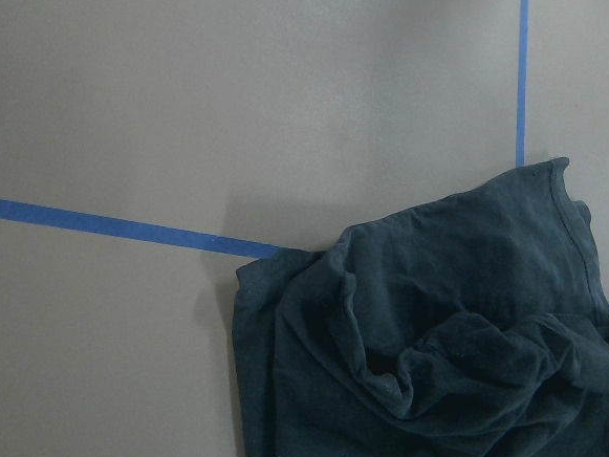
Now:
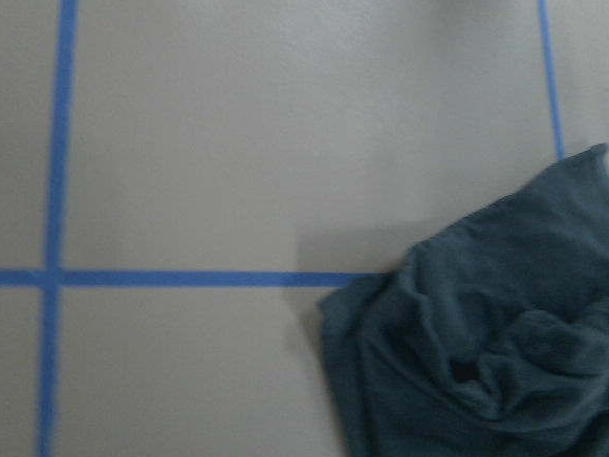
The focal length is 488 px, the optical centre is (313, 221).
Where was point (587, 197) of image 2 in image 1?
[540, 208]
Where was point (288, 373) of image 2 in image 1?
[192, 341]
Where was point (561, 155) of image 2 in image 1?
[520, 162]
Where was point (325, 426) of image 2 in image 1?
[224, 403]
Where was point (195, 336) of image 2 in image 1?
[91, 285]
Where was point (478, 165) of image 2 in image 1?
[434, 156]
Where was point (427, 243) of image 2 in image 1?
[367, 226]
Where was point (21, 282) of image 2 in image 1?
out of view
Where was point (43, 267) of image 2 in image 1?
out of view
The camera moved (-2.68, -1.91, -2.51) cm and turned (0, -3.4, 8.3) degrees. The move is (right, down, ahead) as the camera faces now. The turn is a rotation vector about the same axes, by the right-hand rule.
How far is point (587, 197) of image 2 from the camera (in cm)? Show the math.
Same point in image 1: (540, 208)
Lens distortion: small
With the camera's turn undone = (540, 208) rotated by (0, 3.4, -8.3) degrees = (572, 172)
Parallax in y = 172 - 197 = -25 px
Pixels from centre = 172 - 221 = -49 px
Depth = (focal length * move down - pixels from centre * move ahead) / parallax = (488 * (-1.91) - (-49) * (-2.51)) / (-25) = (-932.08 - 122.99) / (-25) = -1055.07 / (-25) = 42.2 cm
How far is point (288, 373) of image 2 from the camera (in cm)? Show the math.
Same point in image 1: (192, 341)
Lens distortion: small
With the camera's turn undone = (192, 341) rotated by (0, 3.4, -8.3) degrees = (240, 354)
Parallax in x = 240 - 288 = -48 px
Pixels from centre = 240 - 313 = -73 px
Depth = (focal length * move right - pixels from centre * move ahead) / parallax = (488 * (-2.68) - (-73) * (-2.51)) / (-48) = (-1307.84 - 183.23) / (-48) = -1491.07 / (-48) = 31.1 cm
